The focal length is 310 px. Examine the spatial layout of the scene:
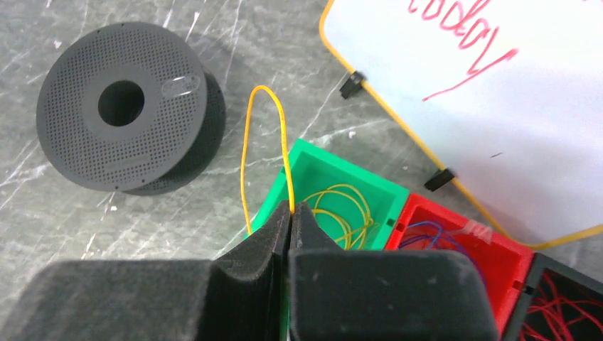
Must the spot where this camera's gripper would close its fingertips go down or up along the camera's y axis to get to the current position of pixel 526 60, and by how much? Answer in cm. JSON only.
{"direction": "up", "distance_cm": 10.9}

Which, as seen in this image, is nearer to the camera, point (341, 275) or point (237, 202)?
point (341, 275)

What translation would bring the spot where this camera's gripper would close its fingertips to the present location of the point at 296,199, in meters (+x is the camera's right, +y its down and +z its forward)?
(-0.006, 0.018, 0.221)

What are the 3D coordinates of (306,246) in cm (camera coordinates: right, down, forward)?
(0.0, 2.2, 8.8)

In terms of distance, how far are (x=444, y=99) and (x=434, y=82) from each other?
0.067 feet

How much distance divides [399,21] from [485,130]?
13.7cm

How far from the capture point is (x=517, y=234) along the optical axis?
1.058 feet

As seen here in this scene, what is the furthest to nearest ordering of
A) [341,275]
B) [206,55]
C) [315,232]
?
[206,55], [315,232], [341,275]

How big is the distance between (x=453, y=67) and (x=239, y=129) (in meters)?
0.25

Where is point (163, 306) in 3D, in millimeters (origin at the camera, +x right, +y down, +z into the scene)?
(-14, 14, 30)

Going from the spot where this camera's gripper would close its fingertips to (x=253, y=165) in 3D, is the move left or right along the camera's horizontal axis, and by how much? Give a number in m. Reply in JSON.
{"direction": "left", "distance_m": 0.061}

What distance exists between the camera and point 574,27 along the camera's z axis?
226 millimetres

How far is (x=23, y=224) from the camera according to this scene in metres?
0.40

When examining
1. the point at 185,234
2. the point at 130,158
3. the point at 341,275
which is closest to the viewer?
the point at 341,275

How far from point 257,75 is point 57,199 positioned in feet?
1.01

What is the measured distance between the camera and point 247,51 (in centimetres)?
41.5

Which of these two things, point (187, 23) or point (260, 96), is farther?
point (187, 23)

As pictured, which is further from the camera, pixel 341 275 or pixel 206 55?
pixel 206 55

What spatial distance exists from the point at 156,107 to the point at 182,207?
0.413ft

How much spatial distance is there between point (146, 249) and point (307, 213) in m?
0.34

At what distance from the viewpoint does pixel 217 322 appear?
37mm

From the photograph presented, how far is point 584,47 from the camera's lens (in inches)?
8.95

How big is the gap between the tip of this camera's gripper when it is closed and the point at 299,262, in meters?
0.12

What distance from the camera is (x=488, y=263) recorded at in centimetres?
30.6

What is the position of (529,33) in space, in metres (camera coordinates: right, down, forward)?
(0.178, -0.109, 0.244)

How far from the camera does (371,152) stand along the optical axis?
14.93 inches

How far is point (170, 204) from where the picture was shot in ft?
1.27
